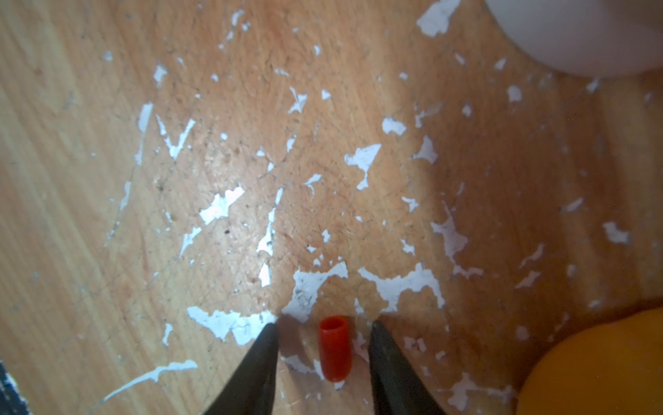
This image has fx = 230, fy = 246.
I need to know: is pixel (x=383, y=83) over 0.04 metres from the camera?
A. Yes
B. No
A.
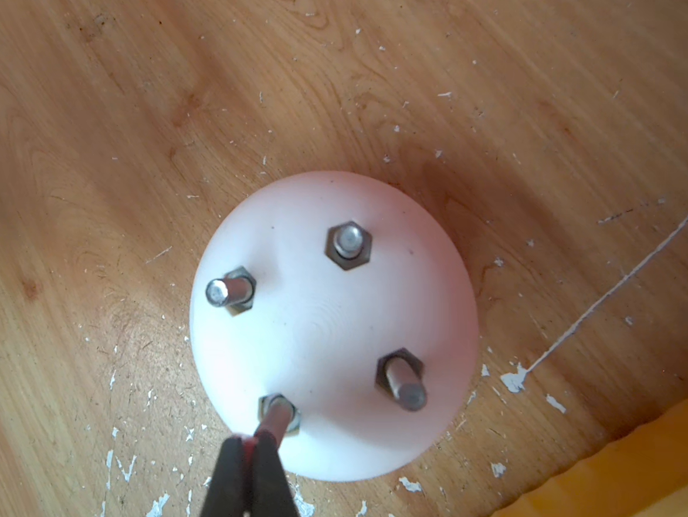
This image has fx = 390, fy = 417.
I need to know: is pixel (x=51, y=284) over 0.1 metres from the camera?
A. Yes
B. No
A.
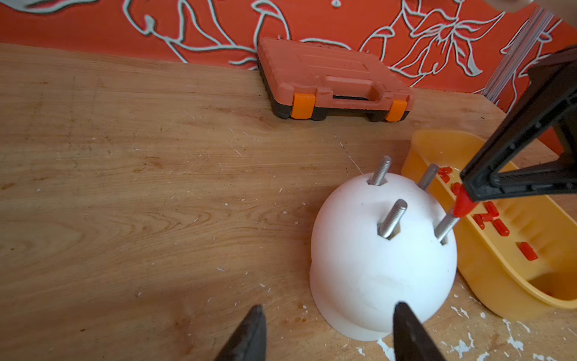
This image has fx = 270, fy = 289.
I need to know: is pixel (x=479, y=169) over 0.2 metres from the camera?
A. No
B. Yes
A.
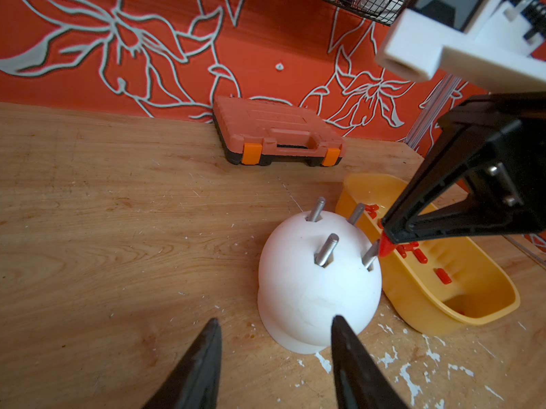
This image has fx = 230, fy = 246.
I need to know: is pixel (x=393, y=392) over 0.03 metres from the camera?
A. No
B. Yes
B.
